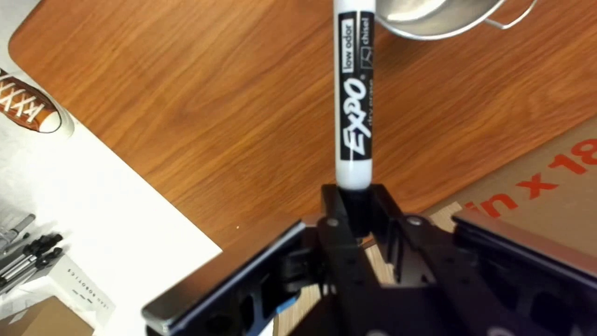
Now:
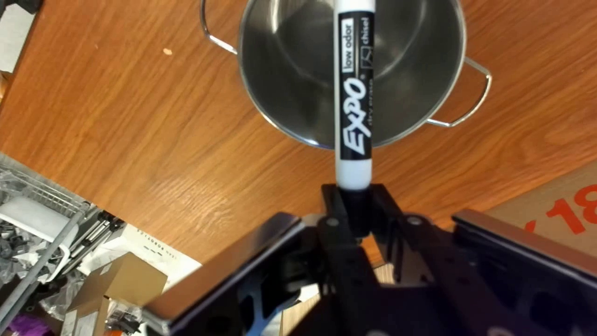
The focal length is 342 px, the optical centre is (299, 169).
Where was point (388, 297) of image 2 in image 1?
on the gripper
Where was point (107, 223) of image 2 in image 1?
[33, 258]
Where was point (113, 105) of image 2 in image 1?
[164, 21]
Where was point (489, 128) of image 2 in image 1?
[506, 81]
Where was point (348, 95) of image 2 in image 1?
moved
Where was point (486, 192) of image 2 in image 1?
[496, 150]
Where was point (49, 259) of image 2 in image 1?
out of view
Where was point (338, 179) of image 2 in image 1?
moved
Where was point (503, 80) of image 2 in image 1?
[520, 34]
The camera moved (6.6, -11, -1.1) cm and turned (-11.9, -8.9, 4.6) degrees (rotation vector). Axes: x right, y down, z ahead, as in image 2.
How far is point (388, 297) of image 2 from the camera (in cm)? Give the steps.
Same point in image 1: it moves with the camera, so can't triangulate
Depth by eye ~ 8.4 cm
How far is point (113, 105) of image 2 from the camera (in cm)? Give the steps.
Same point in image 1: (164, 21)
Lens distortion: small
Without the rotation = (164, 21) rotated by (11.9, 8.9, -4.6) degrees = (196, -51)
Disparity in y = -51 - 105 = -156 px
Pixels from centre = -51 - 169 = -220 px
Depth = (focal length * move down - pixels from centre * move ahead) / disparity = (342 * (-11) - (-220) * (-1.1)) / (-156) = (-3762 - 242) / (-156) = -4004 / (-156) = 25.7 cm
